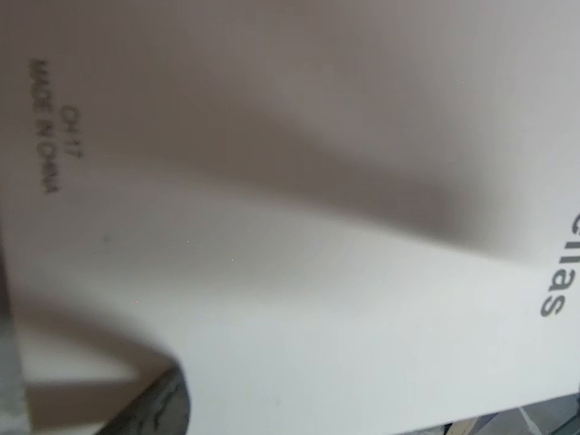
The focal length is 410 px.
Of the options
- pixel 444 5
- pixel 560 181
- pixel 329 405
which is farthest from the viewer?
pixel 329 405

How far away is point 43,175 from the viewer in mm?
82

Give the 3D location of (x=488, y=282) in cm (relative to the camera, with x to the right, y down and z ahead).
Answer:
(5.5, 1.7, 10.8)

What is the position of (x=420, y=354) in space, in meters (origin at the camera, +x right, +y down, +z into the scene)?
(0.037, 0.036, 0.116)

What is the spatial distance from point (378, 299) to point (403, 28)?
62 mm

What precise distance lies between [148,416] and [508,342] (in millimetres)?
97

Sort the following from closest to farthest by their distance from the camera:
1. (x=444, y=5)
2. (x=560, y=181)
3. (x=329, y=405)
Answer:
(x=444, y=5), (x=560, y=181), (x=329, y=405)

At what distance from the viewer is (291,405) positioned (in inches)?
4.58

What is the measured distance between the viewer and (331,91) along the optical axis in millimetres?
79

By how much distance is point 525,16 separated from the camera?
7.4cm

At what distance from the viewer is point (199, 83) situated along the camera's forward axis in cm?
7.7

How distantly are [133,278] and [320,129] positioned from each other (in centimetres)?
4.7

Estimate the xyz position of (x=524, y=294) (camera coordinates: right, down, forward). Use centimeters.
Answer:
(6.9, 2.2, 11.2)

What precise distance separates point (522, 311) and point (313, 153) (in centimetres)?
8.2

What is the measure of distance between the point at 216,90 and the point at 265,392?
7.2 centimetres

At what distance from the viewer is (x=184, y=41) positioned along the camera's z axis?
7.3 centimetres

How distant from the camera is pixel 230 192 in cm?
8.7

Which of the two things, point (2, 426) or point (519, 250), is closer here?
point (519, 250)

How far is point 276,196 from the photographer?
0.290ft

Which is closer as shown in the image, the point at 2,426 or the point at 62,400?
the point at 62,400

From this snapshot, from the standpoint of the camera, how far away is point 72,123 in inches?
3.09
